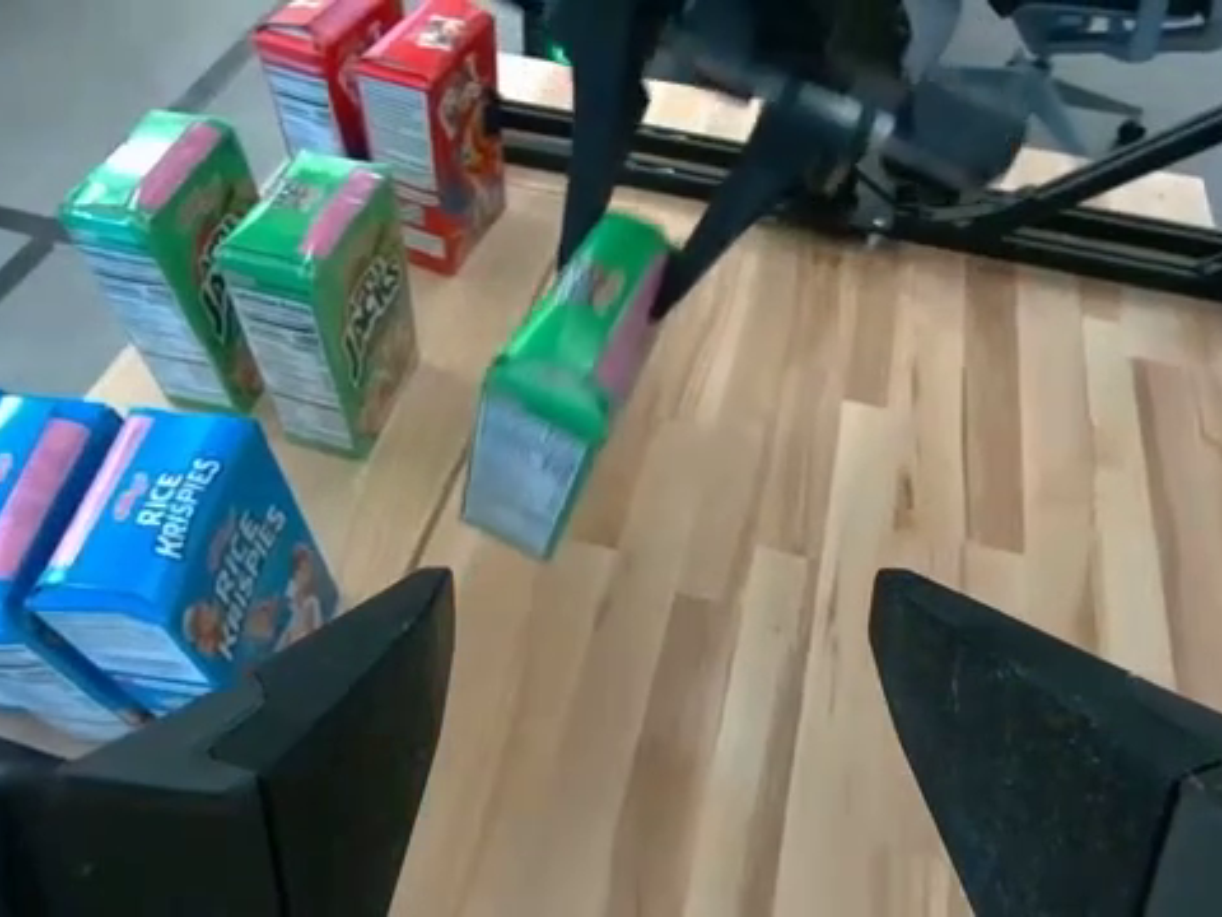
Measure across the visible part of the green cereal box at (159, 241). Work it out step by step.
Physical size ≈ 12.9 cm
Opposite edges: (156, 113), (163, 390)
Size in the image = √((163 − 156)² + (390 − 113)²) = 277 px
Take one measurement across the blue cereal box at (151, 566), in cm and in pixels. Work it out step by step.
Physical size ≈ 8.0 cm
Opposite edges: (56, 628), (283, 482)
Size in the image = √((283 − 56)² + (628 − 482)²) = 270 px
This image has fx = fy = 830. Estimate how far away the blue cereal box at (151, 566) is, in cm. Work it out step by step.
Distance = focal length × physical size ÷ size in the image = 830 × 8.0 ÷ 270 = 24.6 cm
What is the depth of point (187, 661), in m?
0.24
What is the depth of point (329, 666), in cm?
7.6
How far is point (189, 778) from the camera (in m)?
0.06
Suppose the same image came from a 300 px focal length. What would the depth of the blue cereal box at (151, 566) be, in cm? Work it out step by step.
Distance = focal length × physical size ÷ size in the image = 300 × 8.0 ÷ 270 = 8.9 cm
